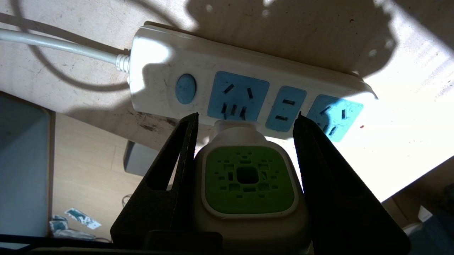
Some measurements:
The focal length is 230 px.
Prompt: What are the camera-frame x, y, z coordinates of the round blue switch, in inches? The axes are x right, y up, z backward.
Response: (-1.1, 1.1, -5.8)

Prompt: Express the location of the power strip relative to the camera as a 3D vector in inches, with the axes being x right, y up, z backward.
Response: (-0.5, 1.3, -5.7)

